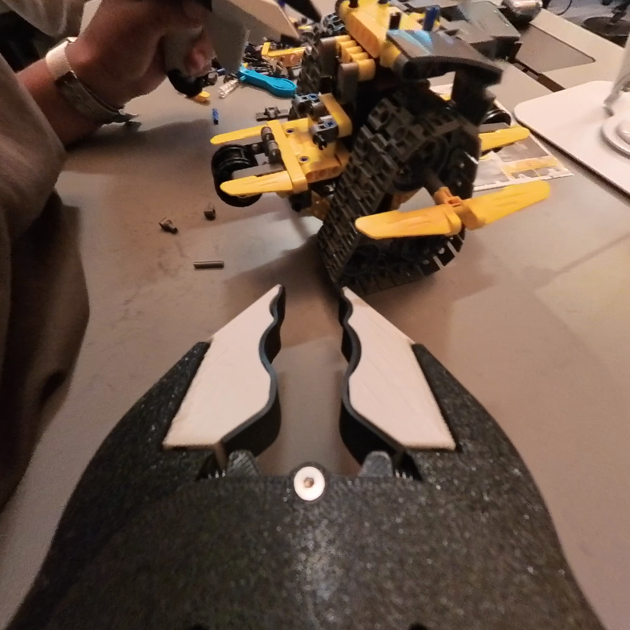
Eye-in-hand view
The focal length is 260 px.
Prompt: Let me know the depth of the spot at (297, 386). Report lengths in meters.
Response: 0.169

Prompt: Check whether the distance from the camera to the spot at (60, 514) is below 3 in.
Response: No.

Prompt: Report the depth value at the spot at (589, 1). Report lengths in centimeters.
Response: 245.2

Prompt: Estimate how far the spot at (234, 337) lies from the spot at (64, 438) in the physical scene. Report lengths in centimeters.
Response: 14.8

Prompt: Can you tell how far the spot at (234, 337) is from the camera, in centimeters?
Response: 9.6

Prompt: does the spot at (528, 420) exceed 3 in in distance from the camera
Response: Yes.

